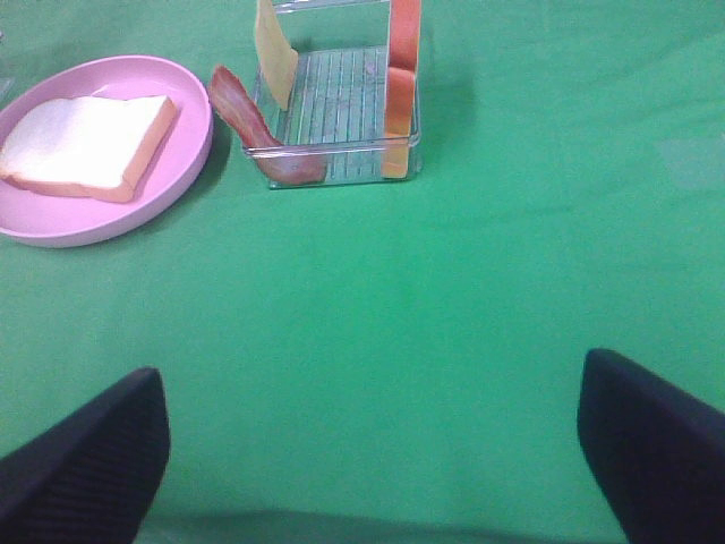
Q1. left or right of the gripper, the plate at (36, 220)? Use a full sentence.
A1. The side of the gripper that the plate at (36, 220) is on is the left.

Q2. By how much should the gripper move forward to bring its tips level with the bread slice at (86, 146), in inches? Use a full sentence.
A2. The approach depth from the fingertips to the bread slice at (86, 146) is about 13.8in.

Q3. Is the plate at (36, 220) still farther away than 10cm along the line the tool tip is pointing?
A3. yes

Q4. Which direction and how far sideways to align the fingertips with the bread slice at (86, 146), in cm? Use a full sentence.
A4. Compared with the fingertips, the bread slice at (86, 146) sits off to the side by 20.8cm to the left.

